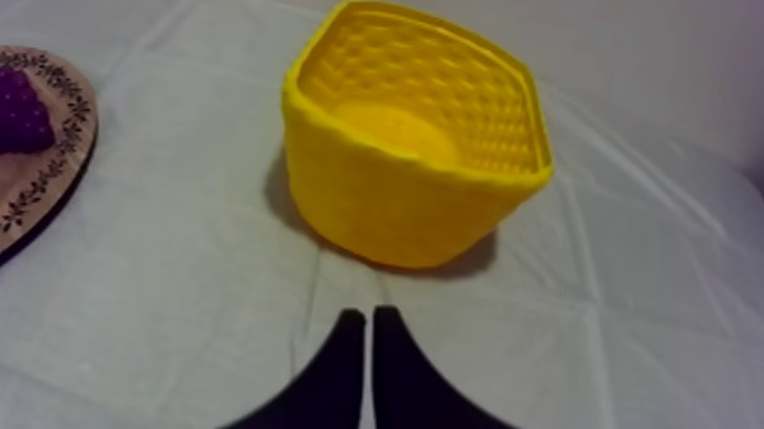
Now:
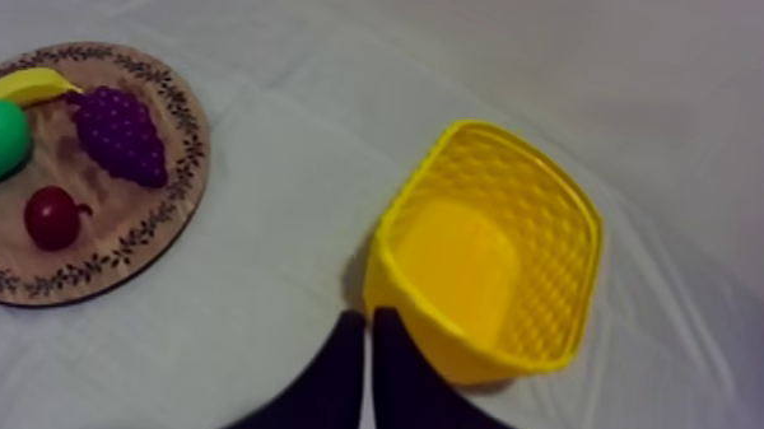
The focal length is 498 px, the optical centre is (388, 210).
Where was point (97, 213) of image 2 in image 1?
out of view
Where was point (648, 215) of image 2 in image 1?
[571, 95]
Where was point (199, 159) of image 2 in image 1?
[85, 115]
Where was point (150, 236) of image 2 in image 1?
[42, 192]
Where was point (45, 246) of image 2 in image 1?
out of view
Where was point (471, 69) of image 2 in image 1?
hidden
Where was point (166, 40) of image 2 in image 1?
[38, 35]
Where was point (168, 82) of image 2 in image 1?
[45, 63]
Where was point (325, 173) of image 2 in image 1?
[222, 104]
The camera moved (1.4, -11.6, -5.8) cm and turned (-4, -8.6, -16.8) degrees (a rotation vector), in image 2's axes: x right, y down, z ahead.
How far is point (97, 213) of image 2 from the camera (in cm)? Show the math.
In image 1: out of view, so can't triangulate
Estimated depth ≈ 36.9 cm
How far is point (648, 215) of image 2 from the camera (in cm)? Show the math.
In image 1: (571, 95)
Lens distortion: too large to triangulate
Estimated depth ≈ 64.2 cm
